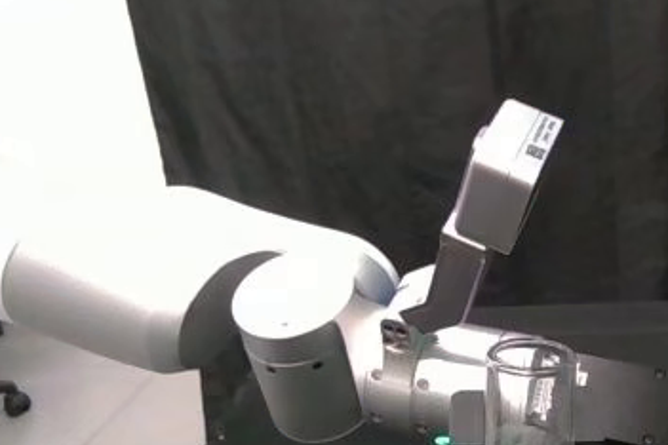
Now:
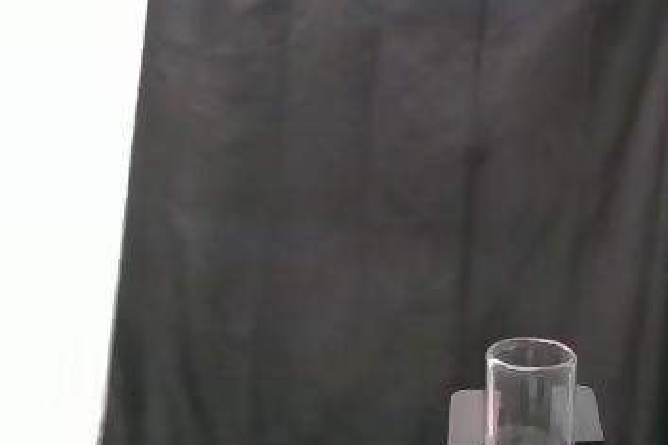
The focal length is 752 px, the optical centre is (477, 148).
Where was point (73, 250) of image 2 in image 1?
[93, 21]
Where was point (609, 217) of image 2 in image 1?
out of view
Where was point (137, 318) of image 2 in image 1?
[164, 60]
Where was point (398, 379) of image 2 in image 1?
[437, 67]
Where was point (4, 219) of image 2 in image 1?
[17, 5]
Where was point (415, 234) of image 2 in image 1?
out of view
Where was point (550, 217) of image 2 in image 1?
out of view
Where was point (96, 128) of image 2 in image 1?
out of view
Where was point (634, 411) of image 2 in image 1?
out of view
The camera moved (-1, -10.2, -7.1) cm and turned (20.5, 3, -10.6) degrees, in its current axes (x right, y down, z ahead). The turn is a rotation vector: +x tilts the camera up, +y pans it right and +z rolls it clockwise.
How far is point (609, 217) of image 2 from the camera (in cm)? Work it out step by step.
In image 1: out of view, so can't triangulate
Estimated depth ≈ 120.4 cm
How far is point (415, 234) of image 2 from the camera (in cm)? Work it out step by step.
In image 1: out of view, so can't triangulate
Estimated depth ≈ 127.8 cm
